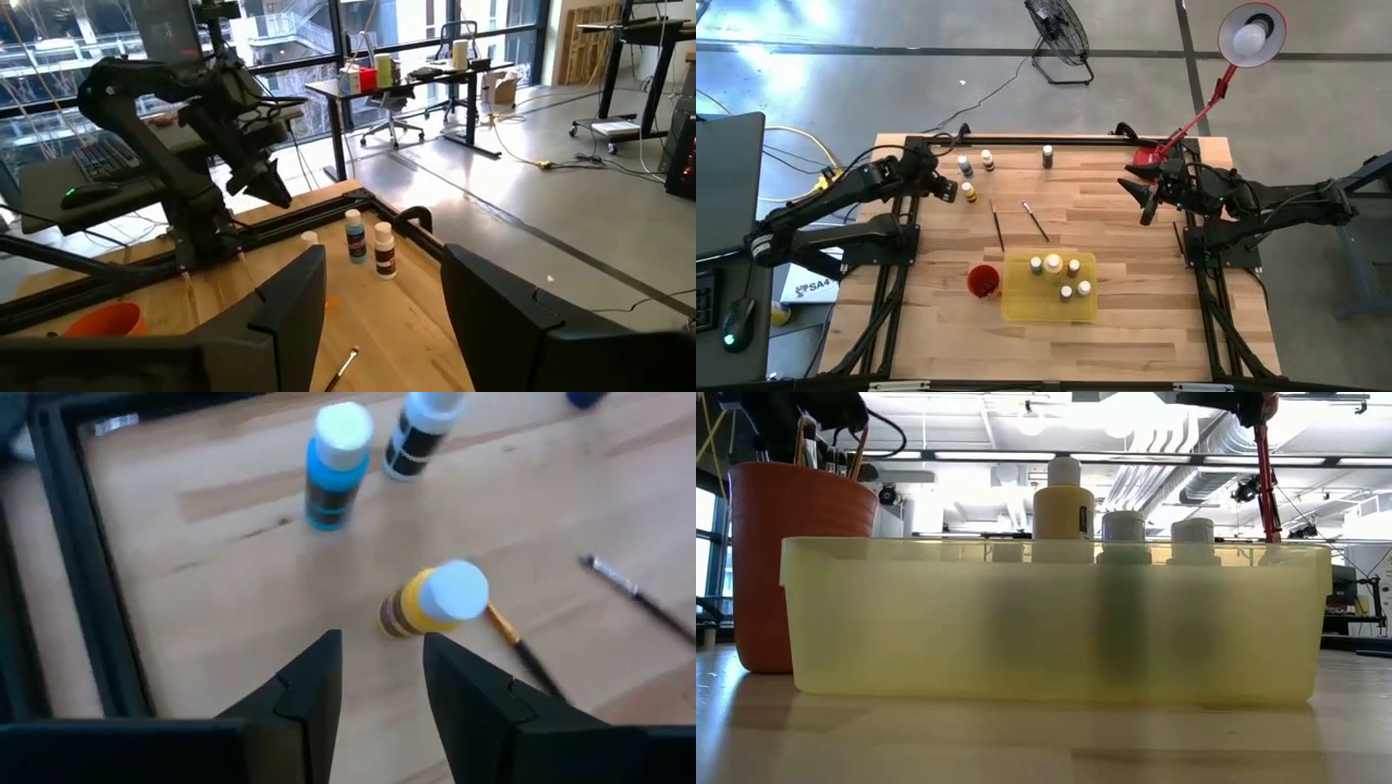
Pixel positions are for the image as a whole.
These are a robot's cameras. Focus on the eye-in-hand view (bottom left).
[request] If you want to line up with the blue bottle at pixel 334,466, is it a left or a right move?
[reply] left
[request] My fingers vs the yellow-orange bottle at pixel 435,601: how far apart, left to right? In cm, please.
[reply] right 2.7
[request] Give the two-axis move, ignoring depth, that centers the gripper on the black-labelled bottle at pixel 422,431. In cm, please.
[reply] right 3.3, up 7.4
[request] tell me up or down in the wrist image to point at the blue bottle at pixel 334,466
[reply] up
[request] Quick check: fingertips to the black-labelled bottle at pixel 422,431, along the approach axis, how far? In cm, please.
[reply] 13.7
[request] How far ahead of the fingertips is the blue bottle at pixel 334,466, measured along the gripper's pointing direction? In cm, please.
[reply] 9.1
